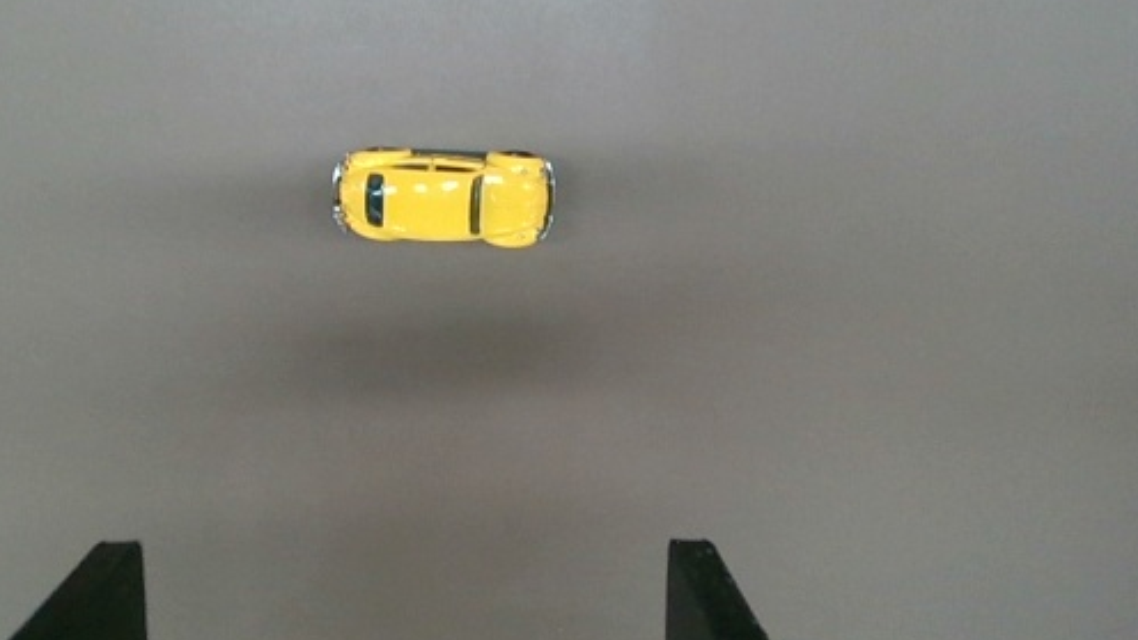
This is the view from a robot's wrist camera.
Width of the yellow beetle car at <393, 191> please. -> 0.045m
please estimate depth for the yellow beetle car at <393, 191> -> 0.434m
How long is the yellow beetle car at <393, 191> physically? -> 0.110m
